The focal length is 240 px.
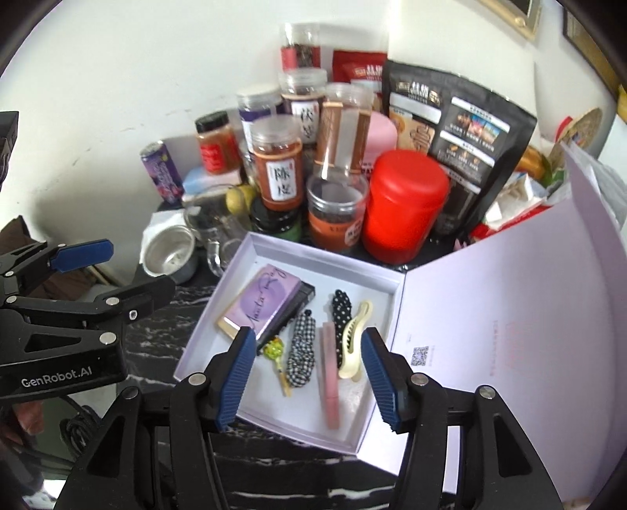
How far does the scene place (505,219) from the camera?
258mm

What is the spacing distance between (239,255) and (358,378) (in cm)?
22.4

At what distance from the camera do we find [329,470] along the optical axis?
0.21m

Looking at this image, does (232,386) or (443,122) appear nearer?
(232,386)

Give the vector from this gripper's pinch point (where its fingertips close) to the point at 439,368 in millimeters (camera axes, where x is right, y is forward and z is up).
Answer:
(109, 39, -48)

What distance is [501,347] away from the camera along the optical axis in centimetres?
12.7

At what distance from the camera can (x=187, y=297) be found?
13.59 inches

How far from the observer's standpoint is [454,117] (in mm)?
231

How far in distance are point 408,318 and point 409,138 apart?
0.842ft

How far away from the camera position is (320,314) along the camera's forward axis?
32.2 centimetres

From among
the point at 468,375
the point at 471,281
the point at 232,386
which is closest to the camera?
the point at 232,386

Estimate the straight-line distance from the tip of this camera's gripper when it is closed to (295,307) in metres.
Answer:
0.17

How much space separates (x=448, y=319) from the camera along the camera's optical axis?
0.19 m

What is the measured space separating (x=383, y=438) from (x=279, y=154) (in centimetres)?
30.9

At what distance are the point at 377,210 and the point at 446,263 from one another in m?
0.11

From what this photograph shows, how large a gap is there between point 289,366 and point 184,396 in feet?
0.70

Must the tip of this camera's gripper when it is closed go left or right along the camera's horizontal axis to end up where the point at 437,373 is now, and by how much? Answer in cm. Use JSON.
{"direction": "right", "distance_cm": 10.7}

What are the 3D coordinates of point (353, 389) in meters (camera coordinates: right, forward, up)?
(0.055, 0.268, -0.150)

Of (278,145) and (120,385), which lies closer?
(278,145)

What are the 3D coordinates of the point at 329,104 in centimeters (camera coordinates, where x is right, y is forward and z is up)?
(2.3, 22.4, 18.2)

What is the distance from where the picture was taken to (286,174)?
0.882 feet

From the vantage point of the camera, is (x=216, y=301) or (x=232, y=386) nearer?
(x=232, y=386)

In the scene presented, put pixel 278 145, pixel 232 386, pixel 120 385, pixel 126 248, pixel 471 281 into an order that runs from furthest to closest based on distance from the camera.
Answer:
1. pixel 126 248
2. pixel 120 385
3. pixel 278 145
4. pixel 471 281
5. pixel 232 386

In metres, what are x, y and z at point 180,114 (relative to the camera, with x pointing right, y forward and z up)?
(-0.234, 0.330, 0.279)

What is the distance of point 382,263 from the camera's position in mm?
361

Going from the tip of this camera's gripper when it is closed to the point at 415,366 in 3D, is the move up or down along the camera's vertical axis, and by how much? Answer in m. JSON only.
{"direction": "down", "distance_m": 0.054}

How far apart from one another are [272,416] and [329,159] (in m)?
0.31
